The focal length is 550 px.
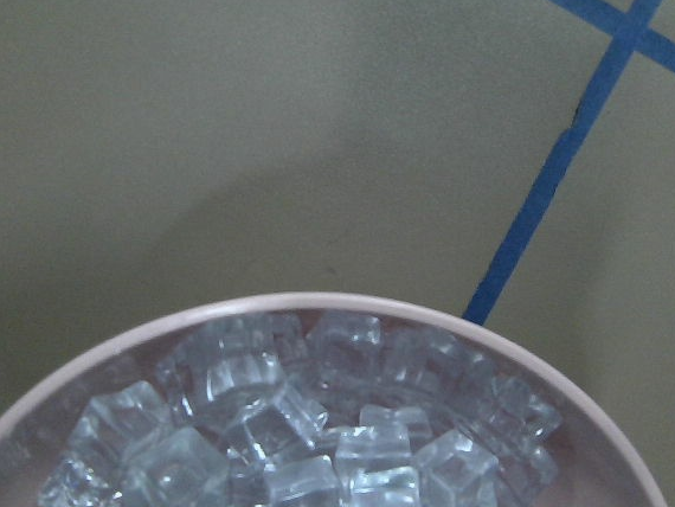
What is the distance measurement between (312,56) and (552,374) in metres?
0.15

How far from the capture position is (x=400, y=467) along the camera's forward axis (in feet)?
0.54

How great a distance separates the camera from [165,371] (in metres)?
0.17

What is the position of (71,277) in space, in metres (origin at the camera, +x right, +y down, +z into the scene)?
(-0.106, 0.010, 0.219)

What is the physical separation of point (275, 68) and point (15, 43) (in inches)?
3.86

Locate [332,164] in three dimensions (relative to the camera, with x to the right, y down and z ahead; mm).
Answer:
(-2, -36, 218)

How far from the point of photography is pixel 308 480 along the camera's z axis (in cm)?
16.8

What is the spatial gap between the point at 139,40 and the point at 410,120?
4.27 inches

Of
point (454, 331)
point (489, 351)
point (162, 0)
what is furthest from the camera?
point (162, 0)

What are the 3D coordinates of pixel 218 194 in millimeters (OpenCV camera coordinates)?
(-47, -23, 218)

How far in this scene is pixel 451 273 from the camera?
0.23 meters

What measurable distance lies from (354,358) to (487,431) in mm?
47

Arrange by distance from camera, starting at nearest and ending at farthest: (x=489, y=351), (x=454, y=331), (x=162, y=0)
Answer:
(x=454, y=331), (x=489, y=351), (x=162, y=0)

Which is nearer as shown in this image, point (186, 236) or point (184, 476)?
point (184, 476)

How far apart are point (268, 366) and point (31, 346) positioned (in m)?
0.12

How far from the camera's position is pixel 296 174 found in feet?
0.72

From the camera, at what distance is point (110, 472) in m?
0.17

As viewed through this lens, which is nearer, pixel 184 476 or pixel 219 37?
pixel 184 476

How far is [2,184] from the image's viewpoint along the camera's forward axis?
214 mm

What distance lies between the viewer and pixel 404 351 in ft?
0.56

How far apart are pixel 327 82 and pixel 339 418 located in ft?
0.41

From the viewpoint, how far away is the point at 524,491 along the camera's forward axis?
7.04 inches

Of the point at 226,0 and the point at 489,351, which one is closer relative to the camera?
the point at 489,351
